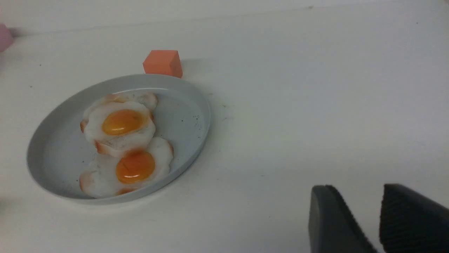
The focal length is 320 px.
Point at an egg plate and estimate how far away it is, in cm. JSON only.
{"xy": [182, 116], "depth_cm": 35.6}
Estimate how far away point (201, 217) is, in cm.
26.5
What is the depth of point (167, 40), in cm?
48.9
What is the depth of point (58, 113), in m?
0.358
